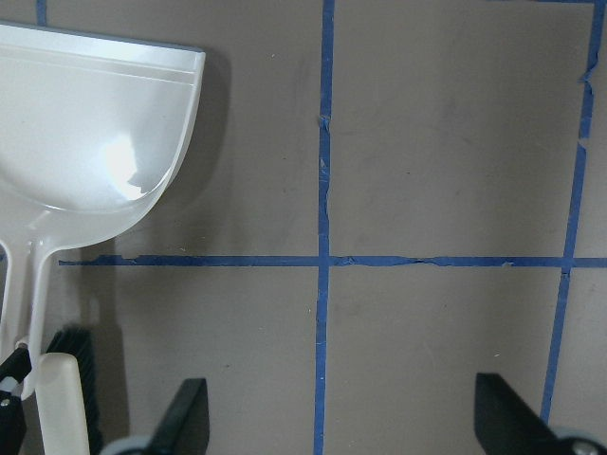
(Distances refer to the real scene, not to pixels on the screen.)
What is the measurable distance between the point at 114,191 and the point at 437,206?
301 millimetres

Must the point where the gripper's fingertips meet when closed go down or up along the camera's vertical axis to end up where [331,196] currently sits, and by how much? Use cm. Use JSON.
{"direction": "up", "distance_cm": 8.6}

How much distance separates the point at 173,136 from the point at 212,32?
9.5cm

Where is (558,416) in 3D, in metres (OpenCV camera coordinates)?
(0.268, 0.201, 0.465)

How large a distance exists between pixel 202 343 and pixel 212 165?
0.580 ft

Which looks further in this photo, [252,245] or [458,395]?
[458,395]

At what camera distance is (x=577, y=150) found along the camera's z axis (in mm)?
407

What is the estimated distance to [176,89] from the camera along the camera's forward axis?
38.4 cm

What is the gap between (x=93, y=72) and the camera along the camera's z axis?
0.38 meters

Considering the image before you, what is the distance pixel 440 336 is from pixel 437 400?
7.1 cm

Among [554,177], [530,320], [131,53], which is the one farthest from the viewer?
[530,320]

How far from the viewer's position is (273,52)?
15.12 inches

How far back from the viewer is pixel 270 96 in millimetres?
392

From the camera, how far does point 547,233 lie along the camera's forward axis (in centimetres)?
42.3

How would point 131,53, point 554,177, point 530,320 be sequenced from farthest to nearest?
point 530,320 → point 554,177 → point 131,53

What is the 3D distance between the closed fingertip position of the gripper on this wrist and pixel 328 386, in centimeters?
31.0

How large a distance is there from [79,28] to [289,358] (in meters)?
0.36

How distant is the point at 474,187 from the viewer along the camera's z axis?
0.41 metres

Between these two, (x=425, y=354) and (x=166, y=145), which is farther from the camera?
(x=425, y=354)

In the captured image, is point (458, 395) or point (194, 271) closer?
point (194, 271)

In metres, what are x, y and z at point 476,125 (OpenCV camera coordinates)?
(0.155, -0.093, 0.401)

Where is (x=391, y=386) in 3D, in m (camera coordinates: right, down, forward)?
(0.088, 0.163, 0.453)

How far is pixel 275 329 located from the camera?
1.435 ft

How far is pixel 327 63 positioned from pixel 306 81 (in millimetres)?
24

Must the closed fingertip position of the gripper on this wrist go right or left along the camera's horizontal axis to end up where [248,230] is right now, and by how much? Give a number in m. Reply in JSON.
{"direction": "left", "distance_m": 0.066}

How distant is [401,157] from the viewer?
0.41 metres

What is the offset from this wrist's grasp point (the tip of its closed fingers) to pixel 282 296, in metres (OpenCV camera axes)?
(-0.034, 0.010, 0.270)
